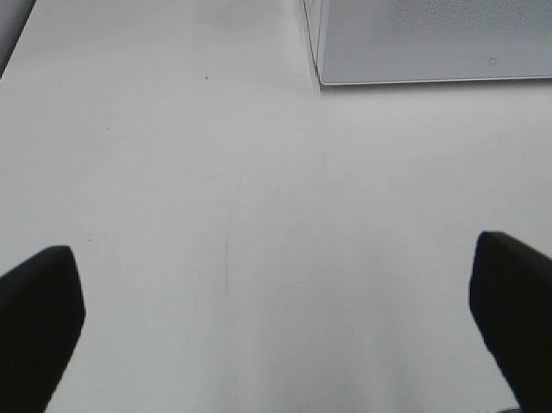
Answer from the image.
1. I'd like the distance from the camera to the surface at (74, 60). A rough figure will do.
It's 22 inches away.
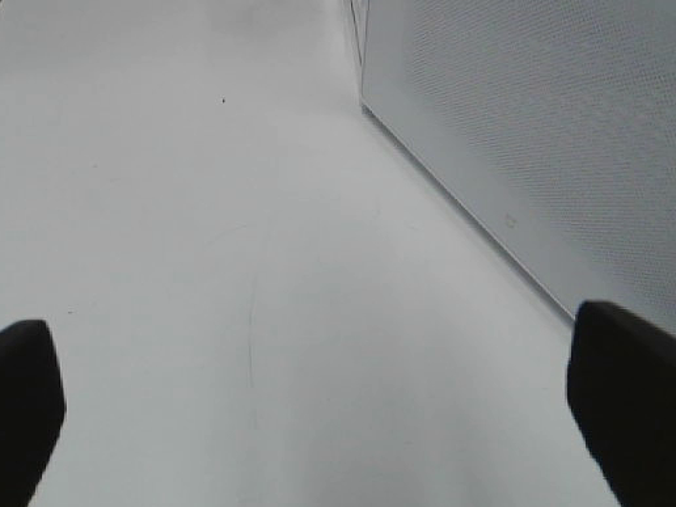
2. I'd like the distance from the camera to the surface at (80, 472). A rough figure will do.
It's 14 inches away.
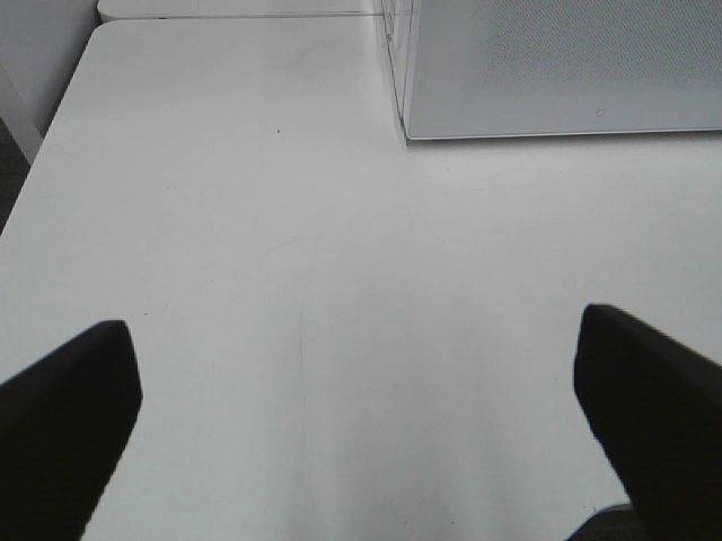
3. I'd like the distance from the camera to the surface at (35, 219). A rough figure will do.
It's 19 inches away.
